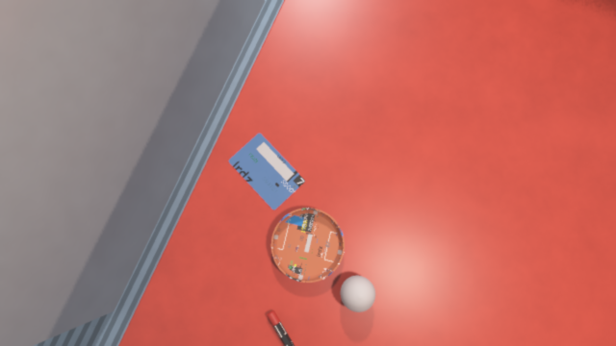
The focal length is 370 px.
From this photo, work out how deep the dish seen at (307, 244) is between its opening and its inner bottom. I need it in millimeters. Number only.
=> 12
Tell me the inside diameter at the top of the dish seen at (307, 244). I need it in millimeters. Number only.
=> 83
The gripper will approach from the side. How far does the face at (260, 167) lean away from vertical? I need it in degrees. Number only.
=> 90
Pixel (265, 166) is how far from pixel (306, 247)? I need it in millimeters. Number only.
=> 112
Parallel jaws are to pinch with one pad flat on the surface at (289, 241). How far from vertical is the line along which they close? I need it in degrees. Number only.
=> 0
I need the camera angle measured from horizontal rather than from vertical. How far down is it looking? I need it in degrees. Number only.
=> 82
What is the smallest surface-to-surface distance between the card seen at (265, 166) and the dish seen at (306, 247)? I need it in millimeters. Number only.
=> 18
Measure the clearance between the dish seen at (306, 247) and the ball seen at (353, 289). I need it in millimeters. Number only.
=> 16
